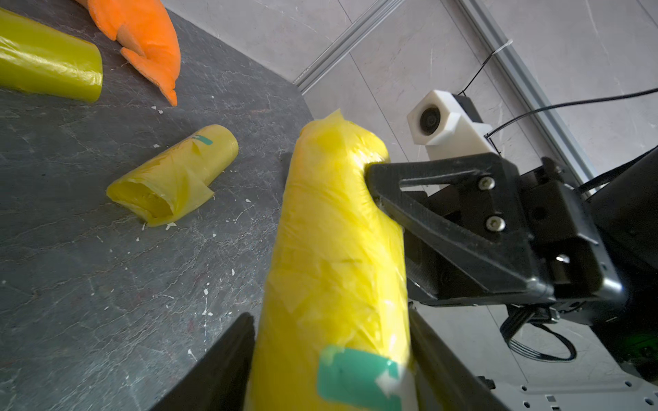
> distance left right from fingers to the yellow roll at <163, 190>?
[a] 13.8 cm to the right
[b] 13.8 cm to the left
b
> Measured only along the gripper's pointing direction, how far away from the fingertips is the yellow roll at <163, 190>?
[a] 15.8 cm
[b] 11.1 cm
b
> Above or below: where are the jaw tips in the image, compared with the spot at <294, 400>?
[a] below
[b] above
b
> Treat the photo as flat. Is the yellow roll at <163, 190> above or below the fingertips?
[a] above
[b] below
a
